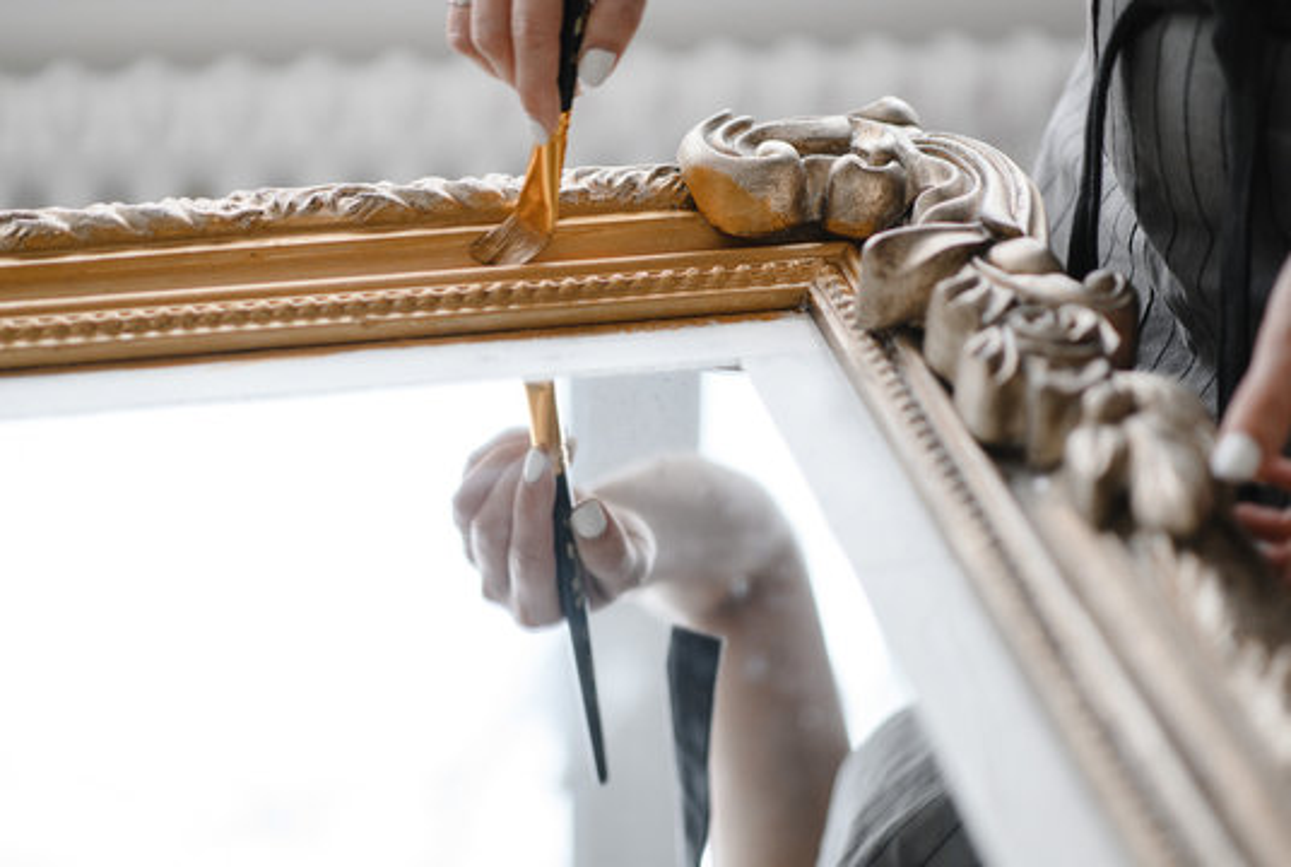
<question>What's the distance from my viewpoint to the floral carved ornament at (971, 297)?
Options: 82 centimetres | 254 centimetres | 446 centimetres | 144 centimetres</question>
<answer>82 centimetres</answer>
